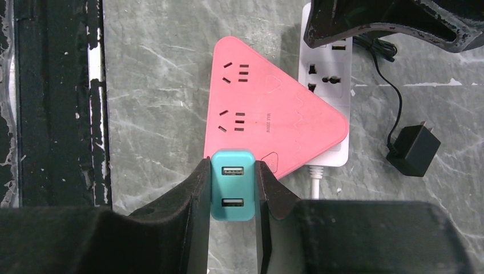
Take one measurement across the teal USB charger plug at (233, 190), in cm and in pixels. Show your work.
Real span: about 4.0 cm
Endpoints: (233, 150), (233, 221)
Apparent span = 221 - 150 = 71 px
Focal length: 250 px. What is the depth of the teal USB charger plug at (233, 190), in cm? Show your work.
Depth = focal length * real span / apparent span = 250 * 4.0 / 71 = 14.1 cm
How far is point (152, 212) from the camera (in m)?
0.073
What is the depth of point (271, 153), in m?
0.200
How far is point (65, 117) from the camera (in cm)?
20.5
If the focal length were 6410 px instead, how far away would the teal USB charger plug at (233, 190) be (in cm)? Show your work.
Depth = focal length * real span / apparent span = 6410 * 4.0 / 71 = 361.1 cm
